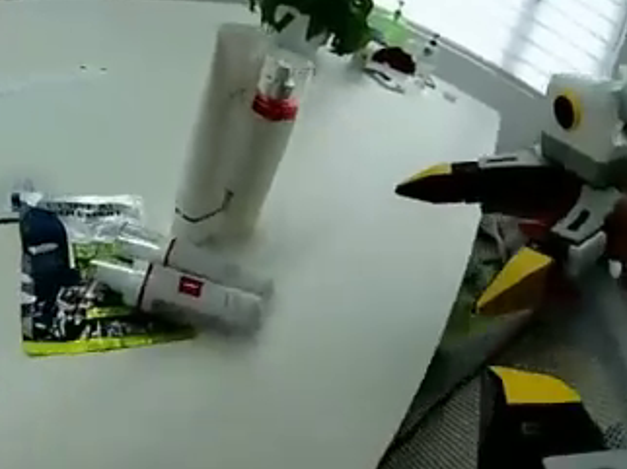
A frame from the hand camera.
What's the distance from my viewpoint to the tube @ [219, 143], in mm?
284

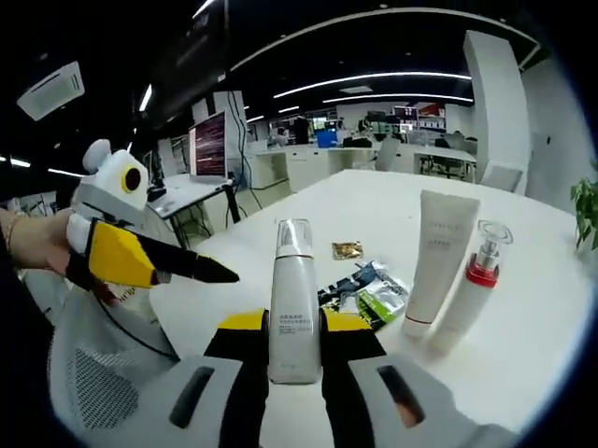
What's the distance from my viewpoint to the slim white pump bottle @ [294, 313], in mm?
101

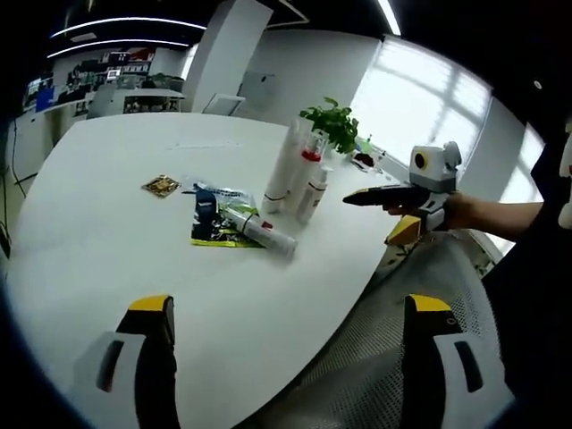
What's the distance from my viewpoint to the green-and-black sachet @ [213, 222], in mm?
285

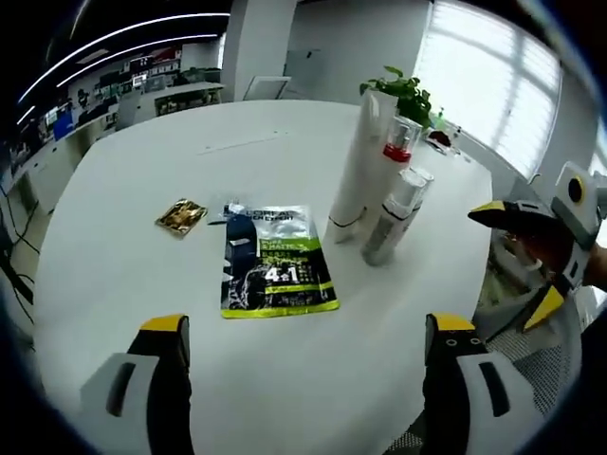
What's the distance from my viewpoint to the white table @ [142, 190], in mm?
275

